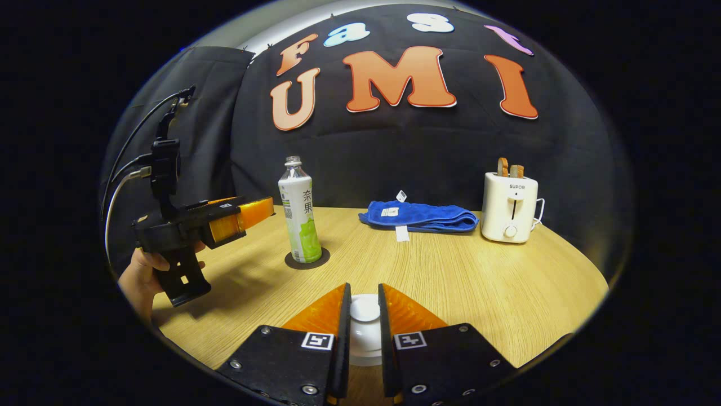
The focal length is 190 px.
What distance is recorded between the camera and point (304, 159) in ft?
2.087

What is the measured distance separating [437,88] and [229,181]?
3.627 feet

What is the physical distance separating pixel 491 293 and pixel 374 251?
0.220 meters

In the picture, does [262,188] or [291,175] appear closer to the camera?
[291,175]

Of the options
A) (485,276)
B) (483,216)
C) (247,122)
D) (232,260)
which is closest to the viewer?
(485,276)

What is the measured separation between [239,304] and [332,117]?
25.00 inches

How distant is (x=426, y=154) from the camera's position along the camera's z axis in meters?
0.481

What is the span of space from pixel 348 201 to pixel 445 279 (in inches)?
18.25

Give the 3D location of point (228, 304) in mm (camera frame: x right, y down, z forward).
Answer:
(-198, 162, 173)

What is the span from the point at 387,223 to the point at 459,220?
172 millimetres

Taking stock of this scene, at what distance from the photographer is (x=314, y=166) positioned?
2.064ft

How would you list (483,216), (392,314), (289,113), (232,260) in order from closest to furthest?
1. (392,314)
2. (232,260)
3. (483,216)
4. (289,113)

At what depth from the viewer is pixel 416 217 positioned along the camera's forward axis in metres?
0.421

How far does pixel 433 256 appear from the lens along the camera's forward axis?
0.288 meters

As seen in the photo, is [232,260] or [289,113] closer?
[232,260]

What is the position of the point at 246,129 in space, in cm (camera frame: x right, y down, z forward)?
(-61.5, -47.7, 73.3)

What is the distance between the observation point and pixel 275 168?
27.75 inches

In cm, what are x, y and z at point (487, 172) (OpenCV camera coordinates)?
(34.8, -11.1, 40.2)

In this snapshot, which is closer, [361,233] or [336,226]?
[361,233]

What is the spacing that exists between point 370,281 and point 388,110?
516 millimetres

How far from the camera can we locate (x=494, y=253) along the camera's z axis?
0.834 feet

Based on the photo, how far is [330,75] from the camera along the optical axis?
1.630ft

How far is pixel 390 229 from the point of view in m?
0.426
